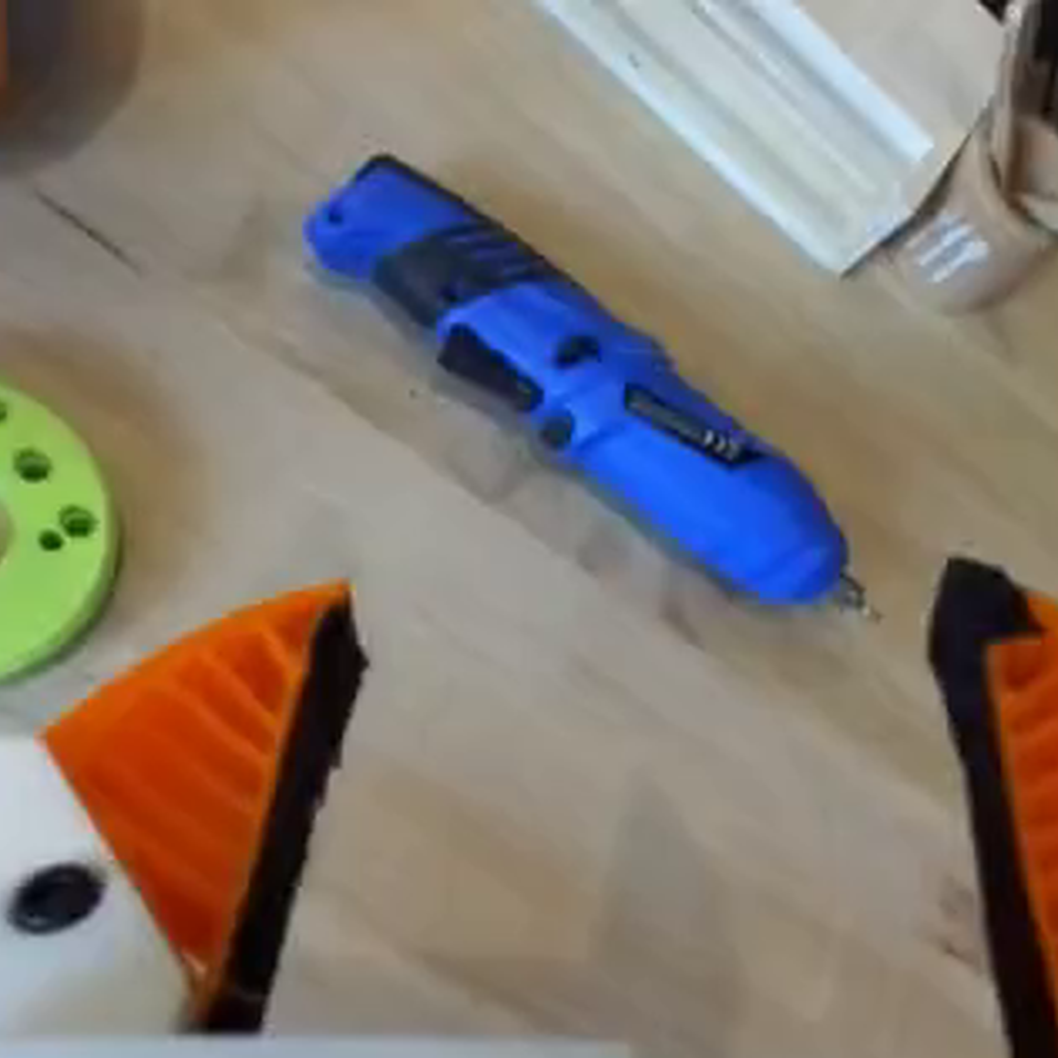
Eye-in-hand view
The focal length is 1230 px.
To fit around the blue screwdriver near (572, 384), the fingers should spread 5 centimeters.
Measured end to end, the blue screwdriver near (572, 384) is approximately 24 centimeters.
